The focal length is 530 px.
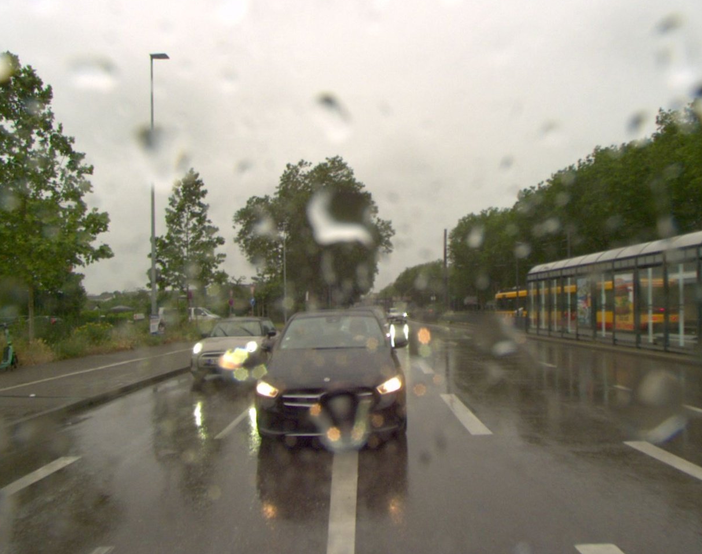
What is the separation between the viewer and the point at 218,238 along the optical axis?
2863cm

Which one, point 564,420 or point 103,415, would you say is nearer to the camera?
point 564,420

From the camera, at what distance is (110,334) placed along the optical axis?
61.5 feet

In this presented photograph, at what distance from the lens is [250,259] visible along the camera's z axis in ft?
190

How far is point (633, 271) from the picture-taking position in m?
16.8

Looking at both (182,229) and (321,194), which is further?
(321,194)

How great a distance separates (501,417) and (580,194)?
2144 inches

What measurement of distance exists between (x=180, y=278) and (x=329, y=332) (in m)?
21.7

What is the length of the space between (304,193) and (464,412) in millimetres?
49311

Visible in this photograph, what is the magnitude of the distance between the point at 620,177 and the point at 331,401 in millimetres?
52559

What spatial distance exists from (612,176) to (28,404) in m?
53.1

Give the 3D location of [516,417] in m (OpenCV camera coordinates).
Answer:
(2.40, 2.06, 7.49)

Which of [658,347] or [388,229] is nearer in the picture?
[658,347]

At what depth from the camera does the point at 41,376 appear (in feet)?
41.5

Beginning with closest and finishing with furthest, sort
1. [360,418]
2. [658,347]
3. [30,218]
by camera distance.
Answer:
[360,418] < [658,347] < [30,218]

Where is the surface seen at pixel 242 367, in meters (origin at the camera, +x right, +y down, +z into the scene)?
(-2.43, 2.05, 11.67)

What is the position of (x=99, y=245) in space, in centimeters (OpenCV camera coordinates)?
(-768, -93, 1629)

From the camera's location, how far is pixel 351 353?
7568 mm

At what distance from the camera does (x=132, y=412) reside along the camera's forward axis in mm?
8974

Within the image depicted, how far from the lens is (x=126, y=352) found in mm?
18675

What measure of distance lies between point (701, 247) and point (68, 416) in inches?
552

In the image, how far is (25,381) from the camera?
11.8 meters

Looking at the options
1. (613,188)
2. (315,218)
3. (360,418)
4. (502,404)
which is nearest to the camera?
(360,418)
